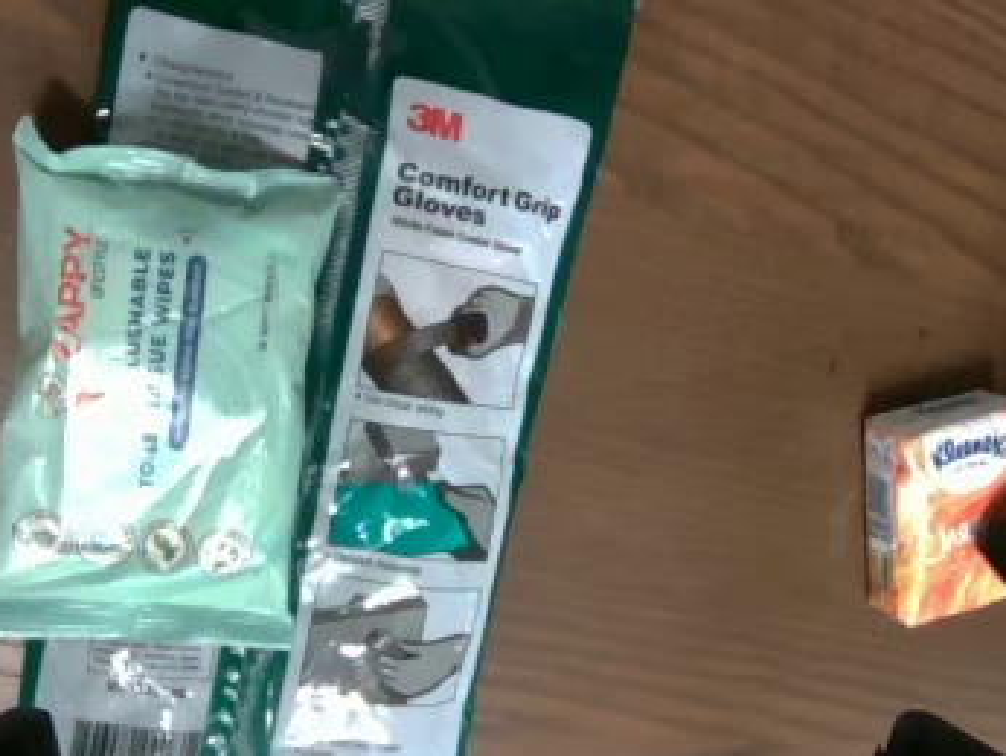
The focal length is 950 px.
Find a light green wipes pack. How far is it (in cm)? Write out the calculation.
Location: (172, 245)
Edges: (124, 635), (179, 158)
Span in pixels = sqrt((179 - 124)**2 + (635 - 158)**2) = 480 px
Actual span ~ 12.4 cm
Depth = focal length * actual span / span in pixels = 950 * 12.4 / 480 = 24.5 cm
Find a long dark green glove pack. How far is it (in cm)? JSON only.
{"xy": [379, 47], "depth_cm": 25.0}
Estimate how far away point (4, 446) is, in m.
0.232
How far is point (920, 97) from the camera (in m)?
0.313
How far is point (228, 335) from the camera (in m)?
0.233
